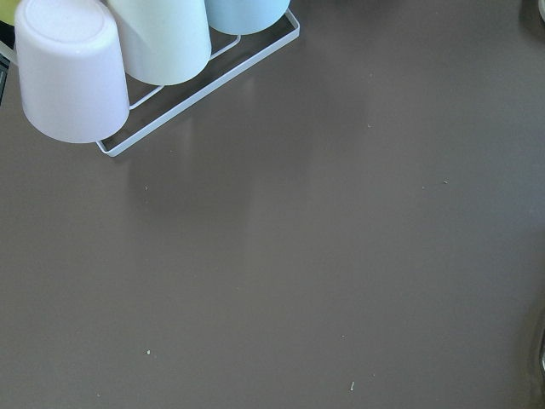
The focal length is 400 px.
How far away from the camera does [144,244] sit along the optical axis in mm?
377

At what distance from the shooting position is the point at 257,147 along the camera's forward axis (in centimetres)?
38.6

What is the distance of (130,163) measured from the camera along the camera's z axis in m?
0.39

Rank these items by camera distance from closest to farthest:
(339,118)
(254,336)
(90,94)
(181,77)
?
(90,94) < (181,77) < (254,336) < (339,118)

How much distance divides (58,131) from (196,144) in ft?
0.43

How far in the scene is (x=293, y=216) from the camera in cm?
37.7

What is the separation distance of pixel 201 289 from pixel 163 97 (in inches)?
7.51

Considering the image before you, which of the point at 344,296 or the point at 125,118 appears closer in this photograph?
the point at 125,118

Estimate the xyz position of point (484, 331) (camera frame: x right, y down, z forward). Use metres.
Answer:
(0.192, 0.114, 0.359)

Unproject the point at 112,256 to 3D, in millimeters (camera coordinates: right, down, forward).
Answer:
(-152, 47, 376)

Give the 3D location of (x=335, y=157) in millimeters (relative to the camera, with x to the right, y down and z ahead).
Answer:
(60, -48, 383)

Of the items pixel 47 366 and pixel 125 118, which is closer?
pixel 125 118

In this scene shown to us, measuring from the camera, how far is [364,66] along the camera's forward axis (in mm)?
395

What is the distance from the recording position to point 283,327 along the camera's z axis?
0.36 m

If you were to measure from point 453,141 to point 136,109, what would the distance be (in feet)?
1.02

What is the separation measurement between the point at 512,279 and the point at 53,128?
40.6cm

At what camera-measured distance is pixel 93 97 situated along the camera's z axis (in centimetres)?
27.1

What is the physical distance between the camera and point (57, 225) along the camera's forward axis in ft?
1.25

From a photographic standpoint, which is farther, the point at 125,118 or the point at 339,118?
the point at 339,118

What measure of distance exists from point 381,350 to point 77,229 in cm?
30.6

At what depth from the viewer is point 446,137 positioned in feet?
1.26

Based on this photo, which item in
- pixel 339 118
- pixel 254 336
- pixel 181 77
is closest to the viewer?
pixel 181 77

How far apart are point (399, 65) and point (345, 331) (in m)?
0.26
